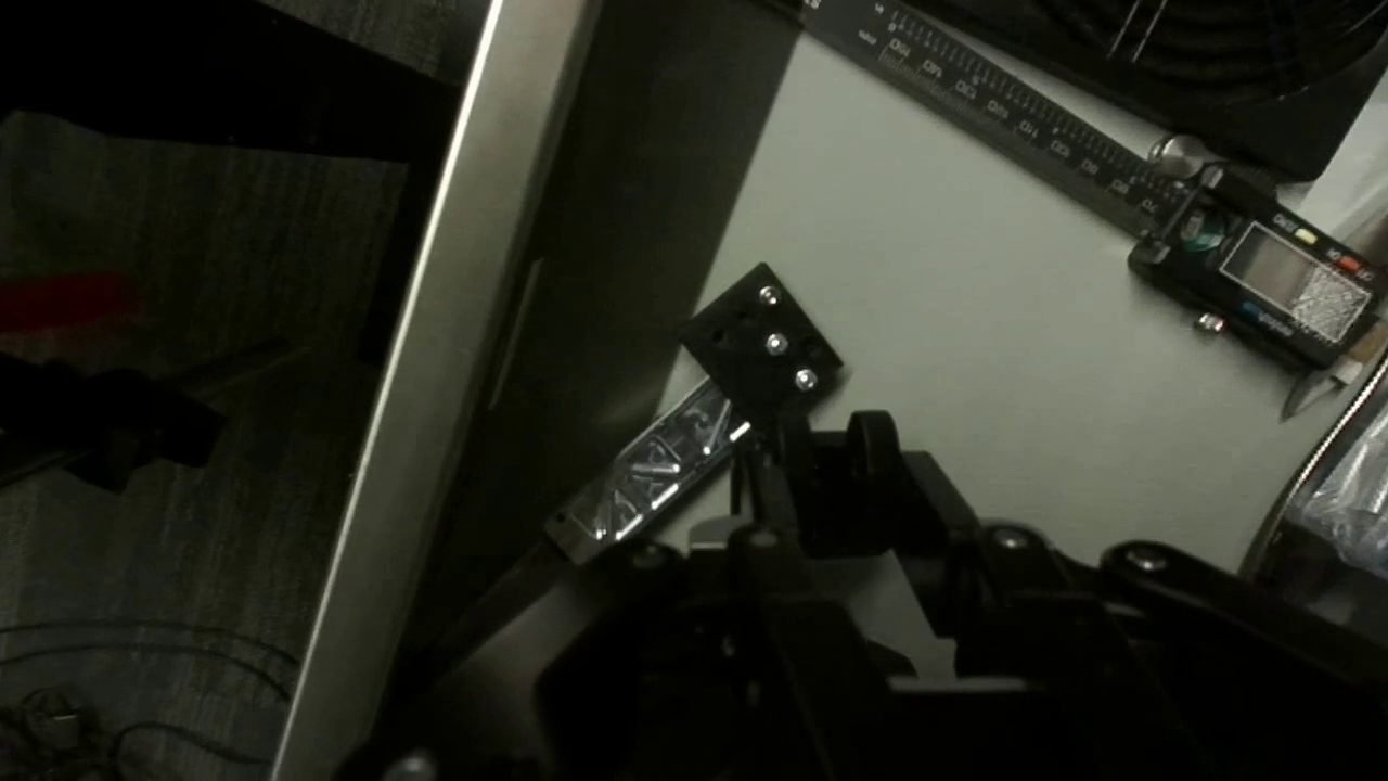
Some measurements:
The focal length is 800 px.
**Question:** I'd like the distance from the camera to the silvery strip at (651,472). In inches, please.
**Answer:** 8.8 in from the camera.

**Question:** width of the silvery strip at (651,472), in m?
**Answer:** Best guess: 0.021 m.

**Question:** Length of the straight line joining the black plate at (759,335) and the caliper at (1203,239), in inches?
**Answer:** Roughly 4.7 in.

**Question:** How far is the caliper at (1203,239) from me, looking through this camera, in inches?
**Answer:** The camera is 8.2 in from the caliper at (1203,239).

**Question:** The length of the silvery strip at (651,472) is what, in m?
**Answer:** 0.063 m.

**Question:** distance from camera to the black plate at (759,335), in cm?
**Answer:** 21.1 cm or so.

